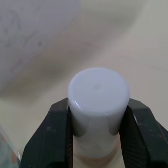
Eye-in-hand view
Q1. open gripper how much for the white-capped peach bottle @ x=98, y=98?
A1. 2.1cm.

